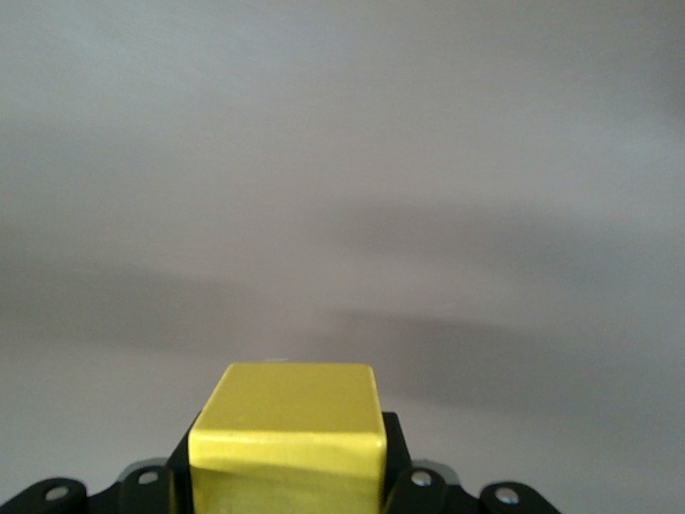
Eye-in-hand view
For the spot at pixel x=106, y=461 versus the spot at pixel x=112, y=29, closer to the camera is the spot at pixel x=112, y=29.
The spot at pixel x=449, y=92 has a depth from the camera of 25.2 cm.
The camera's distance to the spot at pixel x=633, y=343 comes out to 28.7 cm.
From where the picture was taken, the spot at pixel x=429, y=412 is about 30.3 cm away.
